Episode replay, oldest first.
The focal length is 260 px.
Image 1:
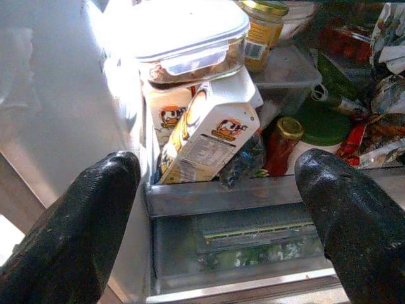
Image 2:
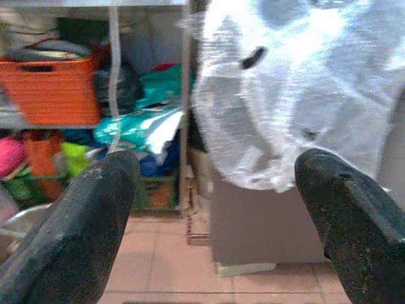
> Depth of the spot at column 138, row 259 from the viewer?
approximately 0.931 m
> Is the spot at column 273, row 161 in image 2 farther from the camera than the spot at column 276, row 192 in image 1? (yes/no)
yes
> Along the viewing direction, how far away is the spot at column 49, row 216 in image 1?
approximately 0.062 m
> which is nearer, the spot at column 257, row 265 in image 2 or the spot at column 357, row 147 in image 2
the spot at column 357, row 147 in image 2
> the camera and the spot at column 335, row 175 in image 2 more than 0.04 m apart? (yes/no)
yes
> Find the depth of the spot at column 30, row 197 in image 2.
approximately 0.995 m
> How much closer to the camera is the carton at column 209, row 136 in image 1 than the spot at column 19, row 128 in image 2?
0.543 m
